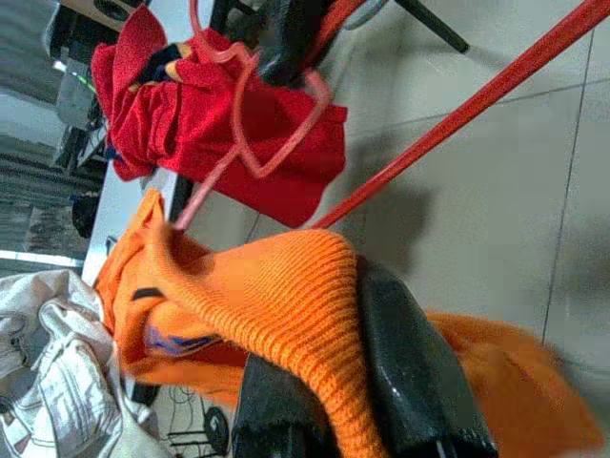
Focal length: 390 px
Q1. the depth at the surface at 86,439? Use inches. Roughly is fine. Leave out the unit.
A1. 18

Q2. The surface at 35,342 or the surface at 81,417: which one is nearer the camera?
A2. surface at 81,417

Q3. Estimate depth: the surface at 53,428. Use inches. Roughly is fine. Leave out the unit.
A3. 18

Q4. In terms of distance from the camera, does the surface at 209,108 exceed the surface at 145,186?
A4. no

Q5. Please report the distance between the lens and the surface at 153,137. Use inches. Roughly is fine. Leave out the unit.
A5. 22

